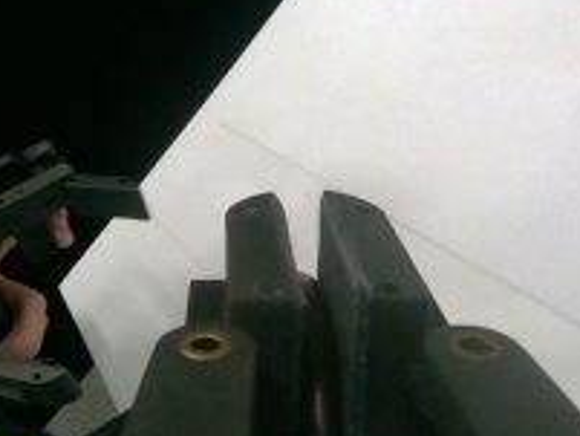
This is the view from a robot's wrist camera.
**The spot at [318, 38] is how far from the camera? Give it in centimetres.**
48.1 centimetres from the camera.

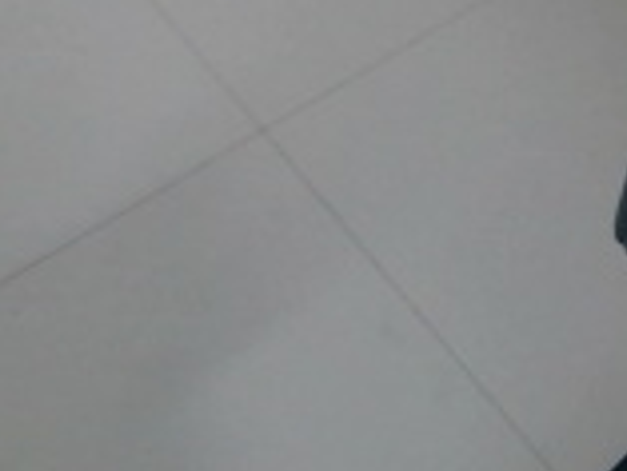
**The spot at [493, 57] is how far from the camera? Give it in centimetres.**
25.8 centimetres from the camera.

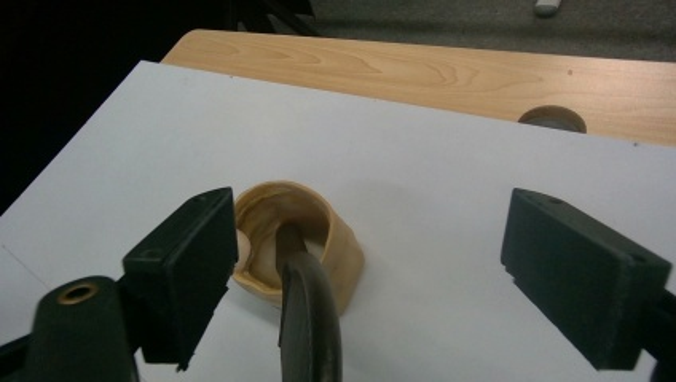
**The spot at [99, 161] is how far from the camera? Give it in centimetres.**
42.5 centimetres from the camera.

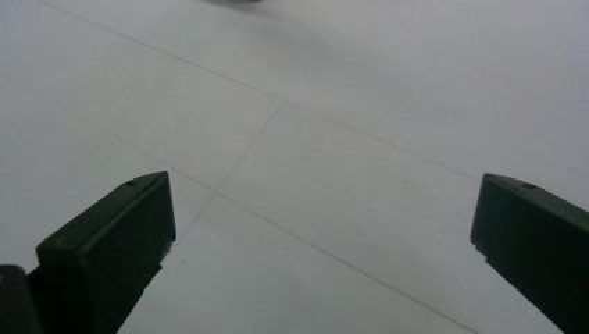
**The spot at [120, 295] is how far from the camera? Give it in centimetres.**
6.6 centimetres from the camera.

